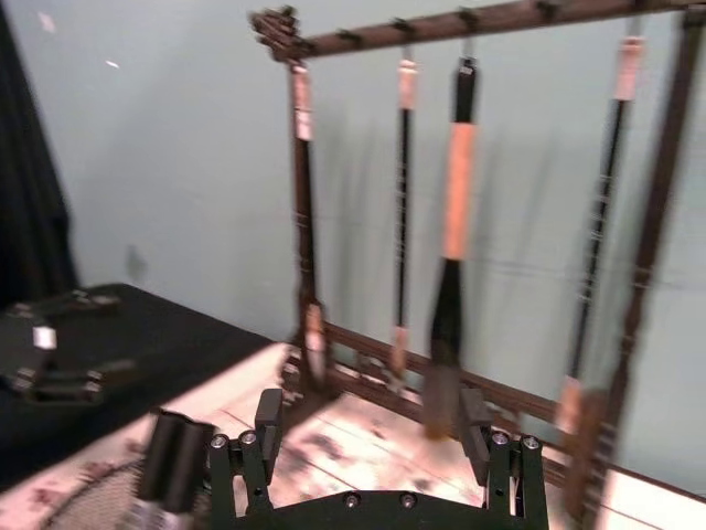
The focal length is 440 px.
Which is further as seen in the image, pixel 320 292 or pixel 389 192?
pixel 320 292

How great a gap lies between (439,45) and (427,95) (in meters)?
0.041

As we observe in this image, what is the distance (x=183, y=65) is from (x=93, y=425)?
1.557 feet

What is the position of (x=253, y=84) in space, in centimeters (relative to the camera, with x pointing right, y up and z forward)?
(-11.9, 22.1, 52.9)

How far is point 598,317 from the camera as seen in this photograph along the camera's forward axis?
347mm

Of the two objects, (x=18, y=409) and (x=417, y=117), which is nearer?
(x=417, y=117)

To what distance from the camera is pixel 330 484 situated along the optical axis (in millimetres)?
361

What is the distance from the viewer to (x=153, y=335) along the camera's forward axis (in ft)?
2.131

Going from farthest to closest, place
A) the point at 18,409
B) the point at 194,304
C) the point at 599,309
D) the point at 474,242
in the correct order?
the point at 194,304 > the point at 18,409 > the point at 474,242 > the point at 599,309

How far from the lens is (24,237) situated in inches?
32.16

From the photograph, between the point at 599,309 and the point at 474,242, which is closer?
the point at 599,309

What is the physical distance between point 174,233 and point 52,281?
13.20 inches

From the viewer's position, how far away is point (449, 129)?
0.385 metres

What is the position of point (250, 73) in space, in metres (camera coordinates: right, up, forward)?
(-0.121, 0.233, 0.526)

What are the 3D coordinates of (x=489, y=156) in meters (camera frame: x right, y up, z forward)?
(0.118, 0.093, 0.370)

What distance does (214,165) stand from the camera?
0.623 m

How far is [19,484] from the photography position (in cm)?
38.3

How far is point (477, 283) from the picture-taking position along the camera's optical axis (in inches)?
16.10

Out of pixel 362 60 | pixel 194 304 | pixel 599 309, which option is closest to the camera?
pixel 599 309

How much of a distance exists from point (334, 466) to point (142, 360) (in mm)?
334

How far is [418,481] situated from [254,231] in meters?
0.389

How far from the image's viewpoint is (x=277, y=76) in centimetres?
50.2

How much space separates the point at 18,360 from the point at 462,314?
0.322 m
